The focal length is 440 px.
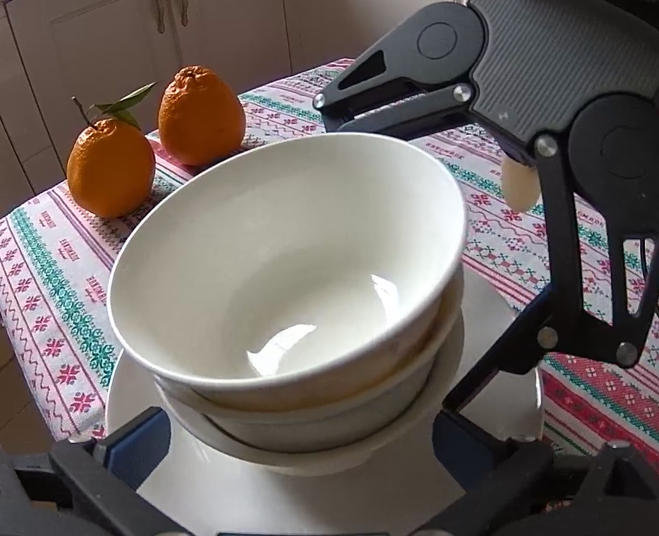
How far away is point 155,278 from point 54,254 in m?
0.241

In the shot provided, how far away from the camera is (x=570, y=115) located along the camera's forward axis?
12.8cm

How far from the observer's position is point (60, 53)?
73.7 cm

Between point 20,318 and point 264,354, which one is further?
point 20,318

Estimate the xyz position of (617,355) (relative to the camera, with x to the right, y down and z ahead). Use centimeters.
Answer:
(9.2, 2.5, 11.7)

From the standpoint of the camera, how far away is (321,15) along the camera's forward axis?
109.5cm

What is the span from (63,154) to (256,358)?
37.75 inches

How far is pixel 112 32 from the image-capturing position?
81.0 cm

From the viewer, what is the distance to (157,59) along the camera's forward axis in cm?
93.3

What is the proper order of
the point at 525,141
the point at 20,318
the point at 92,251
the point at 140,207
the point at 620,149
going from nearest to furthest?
the point at 620,149
the point at 525,141
the point at 20,318
the point at 92,251
the point at 140,207

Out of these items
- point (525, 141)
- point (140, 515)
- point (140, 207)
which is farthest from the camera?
point (140, 207)

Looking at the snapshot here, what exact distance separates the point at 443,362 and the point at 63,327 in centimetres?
24.2

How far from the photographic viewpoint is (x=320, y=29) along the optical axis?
113.1 cm

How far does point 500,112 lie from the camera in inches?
5.63

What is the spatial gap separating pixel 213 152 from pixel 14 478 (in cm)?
34.5

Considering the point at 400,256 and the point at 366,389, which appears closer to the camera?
the point at 366,389

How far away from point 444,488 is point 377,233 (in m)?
0.107

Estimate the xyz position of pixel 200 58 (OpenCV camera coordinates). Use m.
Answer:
(-0.324, -0.552, 1.026)

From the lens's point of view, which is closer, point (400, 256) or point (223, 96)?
point (400, 256)

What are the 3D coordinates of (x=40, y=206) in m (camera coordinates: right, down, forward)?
(-0.289, -0.068, 0.374)

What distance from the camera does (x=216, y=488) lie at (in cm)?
16.6

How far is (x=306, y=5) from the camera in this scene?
110.0 centimetres
